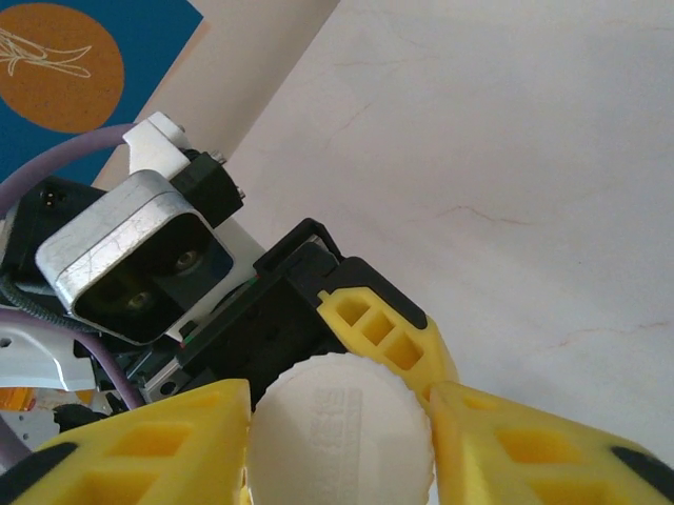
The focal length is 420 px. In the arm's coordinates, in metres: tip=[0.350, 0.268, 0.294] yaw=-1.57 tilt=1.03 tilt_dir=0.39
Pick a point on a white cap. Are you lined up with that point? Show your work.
White cap: at (340, 436)
Spot straight below the gripper: (340, 400)
Gap right in the picture ≈ 0.002 m
Gap up in the picture ≈ -0.008 m
Picture right, in the arm's axes = (cos(yaw), sin(yaw)) = (cos(-1.57), sin(-1.57)) = (0.001, -1.000)
Picture up, in the arm's axes = (-sin(yaw), cos(yaw)) = (1.000, 0.001)
Move = gap right × picture right + gap up × picture up = 0.002 × (0.001, -1.000) + (-0.008) × (1.000, 0.001) = (-0.008, -0.002) m
Goal = tip + move = (0.350, 0.268) + (-0.008, -0.002) = (0.342, 0.266) m
Length of the move = √((-0.008)² + (-0.002)²) = 0.008 m
Lined up (within 0.02 m)? 0.008 < 0.02, so yes
